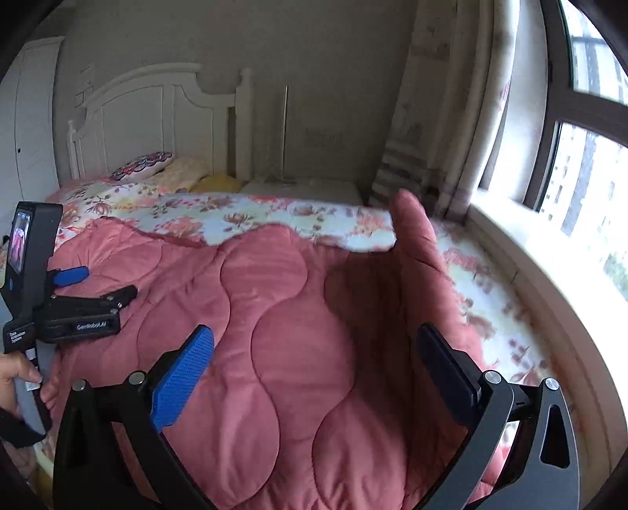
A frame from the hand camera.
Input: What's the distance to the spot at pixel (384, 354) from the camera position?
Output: From where the picture was taken, the spot at pixel (384, 354) is about 180 millimeters away.
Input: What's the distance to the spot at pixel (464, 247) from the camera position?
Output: From where the picture was taken, the spot at pixel (464, 247) is about 430 millimeters away.
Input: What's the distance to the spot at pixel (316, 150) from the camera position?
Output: From where the picture was taken, the spot at pixel (316, 150) is about 1088 millimeters away.
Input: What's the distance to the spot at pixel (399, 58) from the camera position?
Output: From where the picture was taken, the spot at pixel (399, 58) is about 779 millimeters away.
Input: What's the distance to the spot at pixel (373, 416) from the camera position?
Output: From where the picture was taken, the spot at pixel (373, 416) is about 143 millimeters away.
